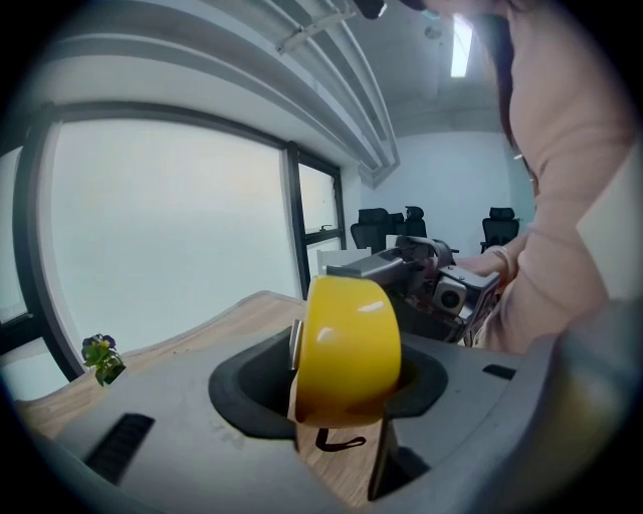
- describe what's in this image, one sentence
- A wrist or gripper camera view of a rounded yellow object with a black strap held at the gripper, with a person in pink holding a device on the right and office chairs behind.
- Which one is less deep in the scene, pixel [200, 184] or the spot located at [346, 347]?
- the spot located at [346, 347]
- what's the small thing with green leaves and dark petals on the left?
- a small flower or plant
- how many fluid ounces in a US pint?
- 16 fluid ounces
- From where the camera is, is pixel [437, 275] the more distant one compared to pixel [264, 152]? Write 1 for yes and 0 for no.
- 0
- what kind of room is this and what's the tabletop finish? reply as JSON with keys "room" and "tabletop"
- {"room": "office", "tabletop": "light wood grain"}
